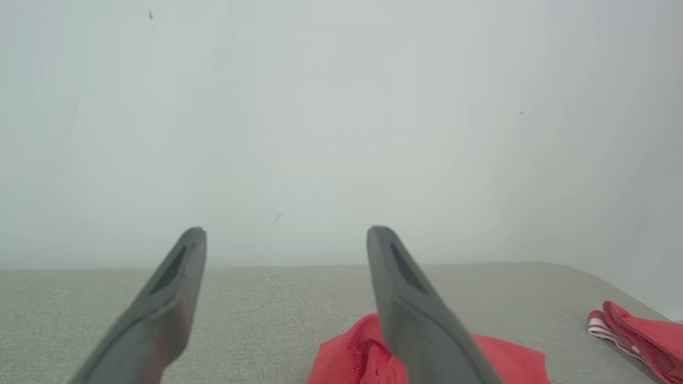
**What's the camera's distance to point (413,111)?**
64.0 cm

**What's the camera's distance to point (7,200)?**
43.8 cm

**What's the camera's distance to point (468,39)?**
63.9 cm

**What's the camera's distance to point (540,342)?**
40.8 cm

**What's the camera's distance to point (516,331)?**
41.9 cm

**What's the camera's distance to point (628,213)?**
94.5 cm

